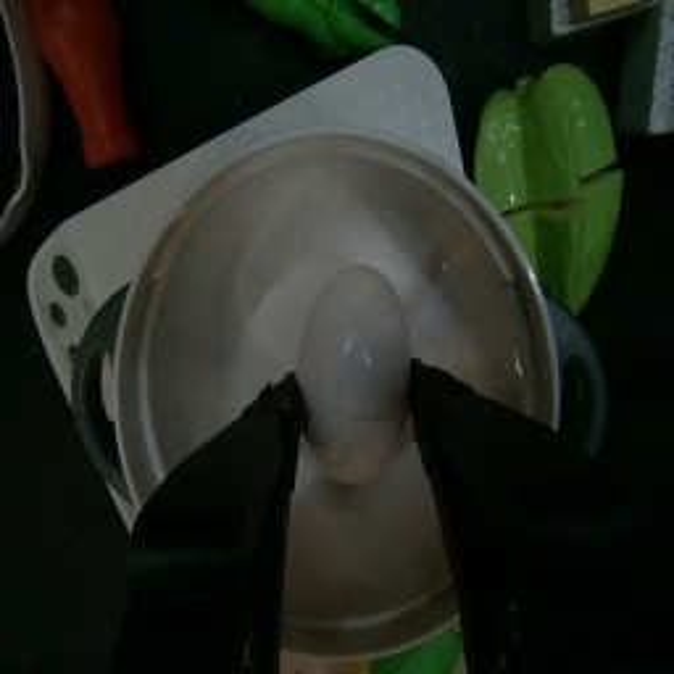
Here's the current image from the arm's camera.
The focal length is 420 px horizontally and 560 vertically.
the white scale at column 422, row 93 distance from viewpoint: 143 millimeters.
farther-by the green pepper at column 554, row 161 vs the surface at column 467, row 412: 35 millimeters.
the surface at column 477, row 96 depth: 168 millimeters.
depth at the orange carrot at column 80, row 82: 144 millimeters.
distant one of the egg at column 356, row 372, the surface at column 177, row 88: The surface at column 177, row 88.
the surface at column 475, row 446 camera depth: 92 millimeters.
